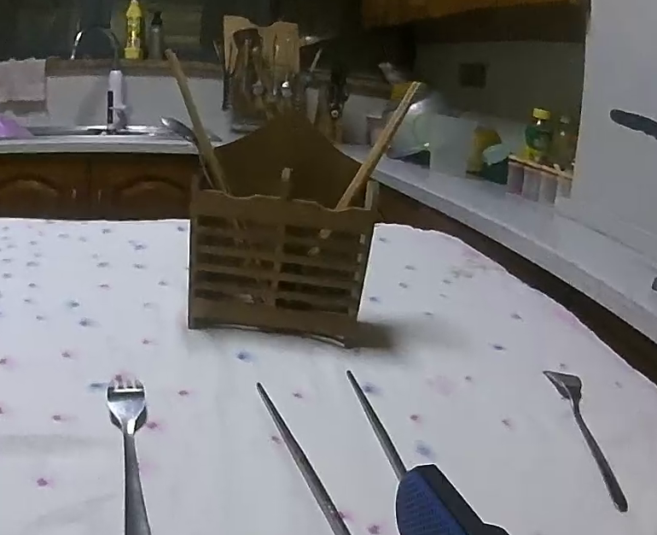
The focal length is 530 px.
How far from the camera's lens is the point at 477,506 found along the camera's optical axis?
0.894 feet

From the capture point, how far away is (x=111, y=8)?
1.757 meters

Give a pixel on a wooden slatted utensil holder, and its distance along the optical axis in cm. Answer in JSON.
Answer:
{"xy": [280, 272], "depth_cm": 41.9}

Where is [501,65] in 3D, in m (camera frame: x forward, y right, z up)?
(1.630, 0.618, 0.671)

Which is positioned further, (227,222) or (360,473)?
(227,222)

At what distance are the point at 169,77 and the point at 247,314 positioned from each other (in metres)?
1.587

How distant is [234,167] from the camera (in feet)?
1.474

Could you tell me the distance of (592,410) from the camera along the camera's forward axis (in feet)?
1.311

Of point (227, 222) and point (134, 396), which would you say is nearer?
point (134, 396)

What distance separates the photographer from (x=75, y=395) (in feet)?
0.975

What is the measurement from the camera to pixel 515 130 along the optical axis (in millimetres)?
1574

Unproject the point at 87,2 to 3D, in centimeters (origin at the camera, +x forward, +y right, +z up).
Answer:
(171.8, -85.5, 106.4)

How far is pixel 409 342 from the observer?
0.465 meters

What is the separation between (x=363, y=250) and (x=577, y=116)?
119.3 centimetres

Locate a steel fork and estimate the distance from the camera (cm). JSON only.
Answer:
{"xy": [134, 476], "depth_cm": 24.3}

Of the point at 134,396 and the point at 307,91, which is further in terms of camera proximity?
the point at 307,91

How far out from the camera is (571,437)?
355 millimetres

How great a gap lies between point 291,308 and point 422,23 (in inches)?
61.16

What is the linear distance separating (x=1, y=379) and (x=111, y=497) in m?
0.136
